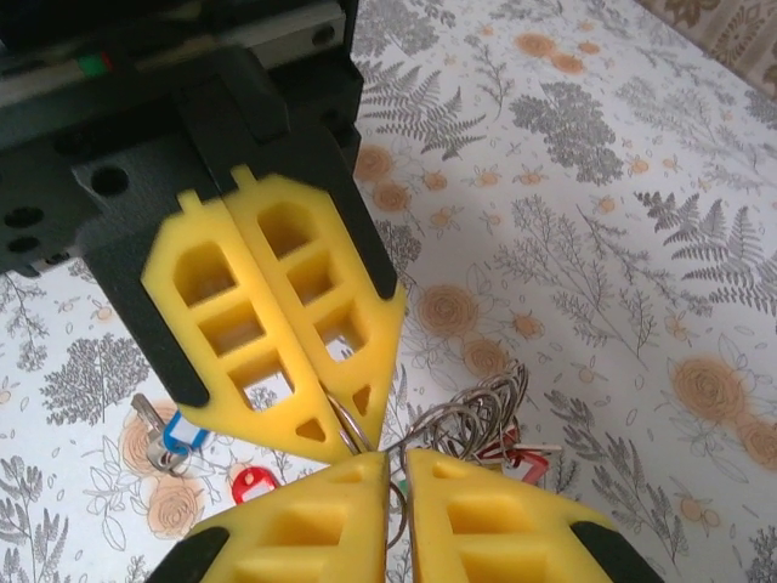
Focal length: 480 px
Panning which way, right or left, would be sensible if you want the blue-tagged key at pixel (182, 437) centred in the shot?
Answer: left
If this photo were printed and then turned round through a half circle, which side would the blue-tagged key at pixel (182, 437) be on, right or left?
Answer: right
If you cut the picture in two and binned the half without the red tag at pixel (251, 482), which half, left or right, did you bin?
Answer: right
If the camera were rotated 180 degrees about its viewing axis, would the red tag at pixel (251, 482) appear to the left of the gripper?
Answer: no
